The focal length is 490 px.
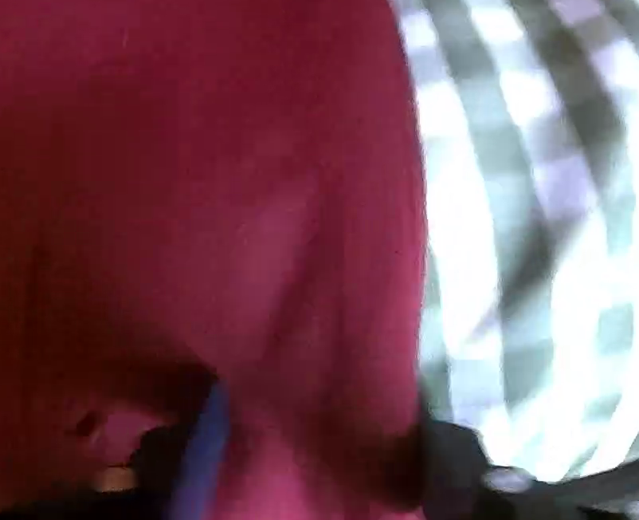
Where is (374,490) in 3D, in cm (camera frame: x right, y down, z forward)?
(1.2, 5.0, 9.8)

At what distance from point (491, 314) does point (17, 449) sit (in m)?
0.126

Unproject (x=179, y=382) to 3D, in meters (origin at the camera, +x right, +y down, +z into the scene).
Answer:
(-0.032, 0.028, 0.107)

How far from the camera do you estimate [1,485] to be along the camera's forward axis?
0.103 m

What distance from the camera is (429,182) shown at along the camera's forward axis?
0.117m

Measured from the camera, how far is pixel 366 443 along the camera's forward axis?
10.0 cm

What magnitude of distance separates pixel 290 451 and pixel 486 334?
0.052 meters

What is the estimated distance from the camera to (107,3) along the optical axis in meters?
0.149

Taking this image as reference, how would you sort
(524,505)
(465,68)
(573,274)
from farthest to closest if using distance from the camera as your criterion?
(465,68) → (573,274) → (524,505)

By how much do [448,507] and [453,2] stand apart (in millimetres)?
140

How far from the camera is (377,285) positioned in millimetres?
106

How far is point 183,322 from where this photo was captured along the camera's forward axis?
110 millimetres

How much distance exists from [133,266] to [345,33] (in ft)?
0.279

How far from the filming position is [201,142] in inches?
4.81

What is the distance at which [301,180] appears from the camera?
4.57 inches

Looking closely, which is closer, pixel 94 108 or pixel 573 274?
pixel 573 274

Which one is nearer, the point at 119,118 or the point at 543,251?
the point at 543,251

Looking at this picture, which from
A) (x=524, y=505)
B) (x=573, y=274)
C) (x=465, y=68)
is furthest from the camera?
(x=465, y=68)

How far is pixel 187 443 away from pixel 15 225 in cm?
9.0

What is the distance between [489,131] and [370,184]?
36mm

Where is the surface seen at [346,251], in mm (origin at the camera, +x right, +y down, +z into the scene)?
(6, -2, 110)

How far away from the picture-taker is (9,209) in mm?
127
